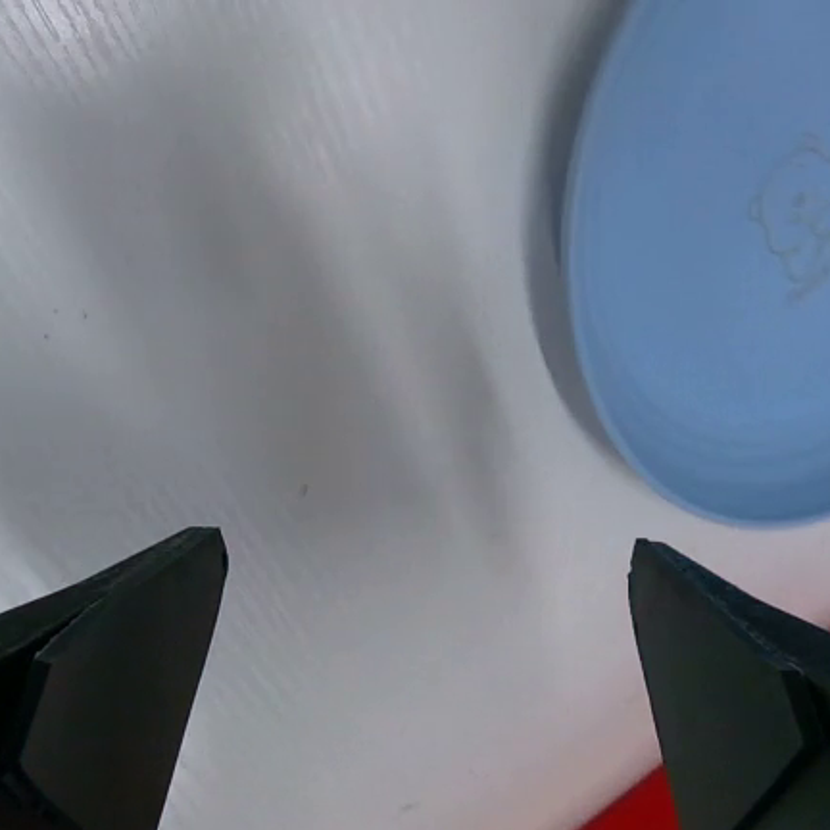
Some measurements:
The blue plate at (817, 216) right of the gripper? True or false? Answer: True.
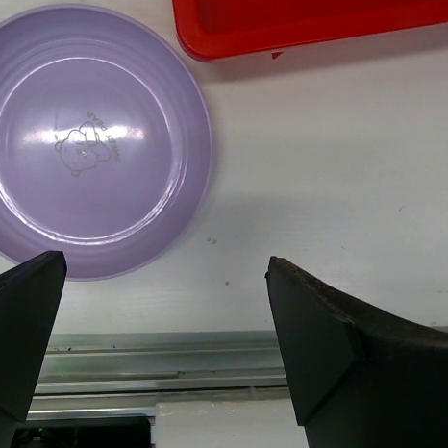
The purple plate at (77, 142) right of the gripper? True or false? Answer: False.
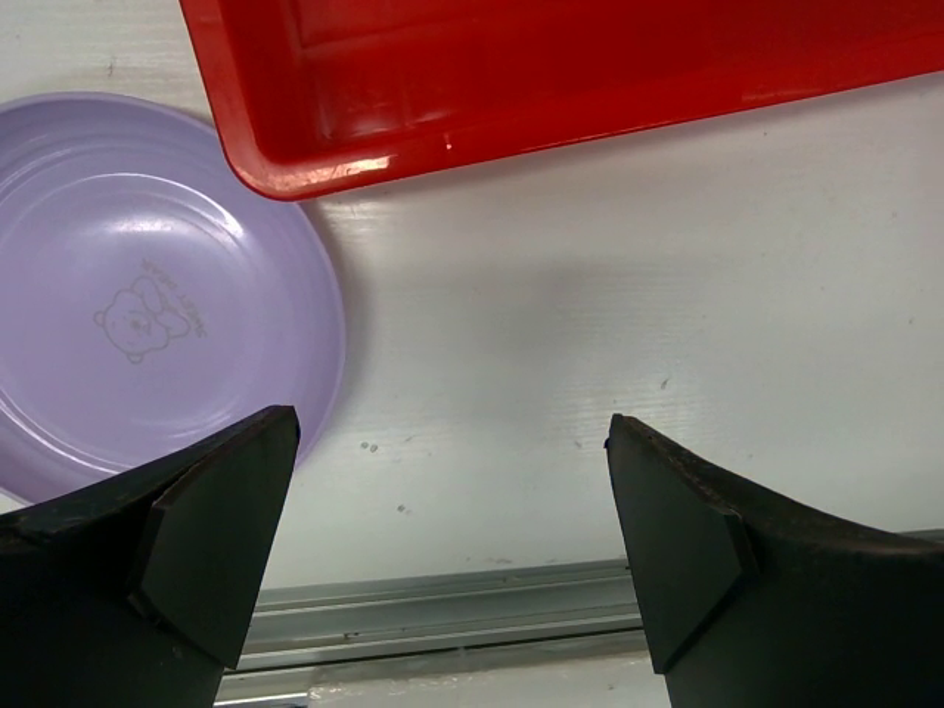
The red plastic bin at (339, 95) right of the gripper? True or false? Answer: False.
